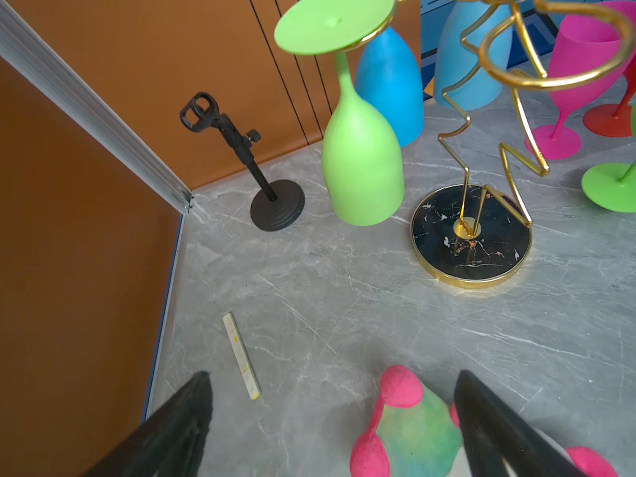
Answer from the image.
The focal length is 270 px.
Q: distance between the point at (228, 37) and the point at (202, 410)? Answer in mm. 543
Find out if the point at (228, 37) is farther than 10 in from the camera yes
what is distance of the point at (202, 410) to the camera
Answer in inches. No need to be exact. 4
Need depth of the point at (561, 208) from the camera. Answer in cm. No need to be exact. 36
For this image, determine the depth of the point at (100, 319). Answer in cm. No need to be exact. 43
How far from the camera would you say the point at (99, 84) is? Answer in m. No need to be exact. 0.50
